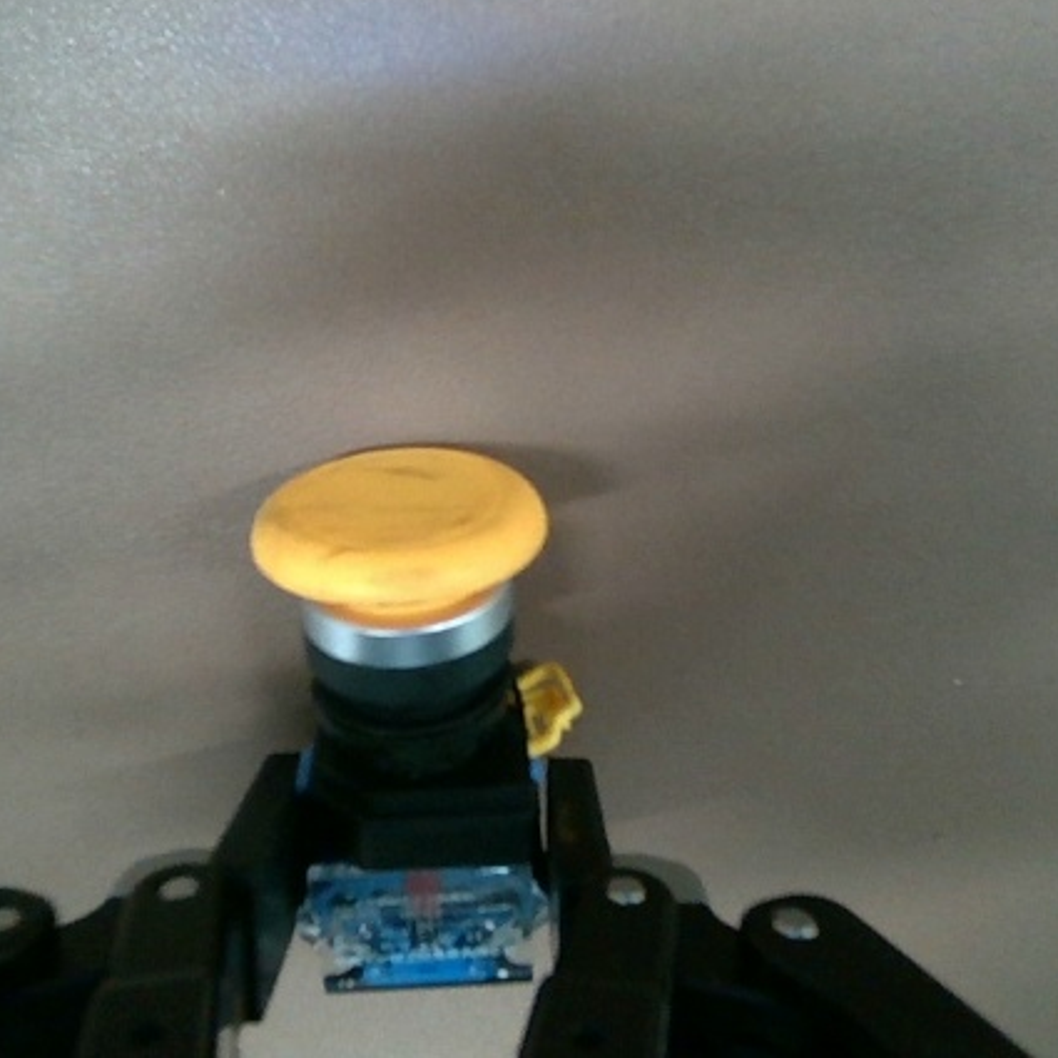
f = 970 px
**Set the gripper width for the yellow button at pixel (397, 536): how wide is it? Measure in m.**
0.037 m

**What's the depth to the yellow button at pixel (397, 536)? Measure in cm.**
12.1 cm

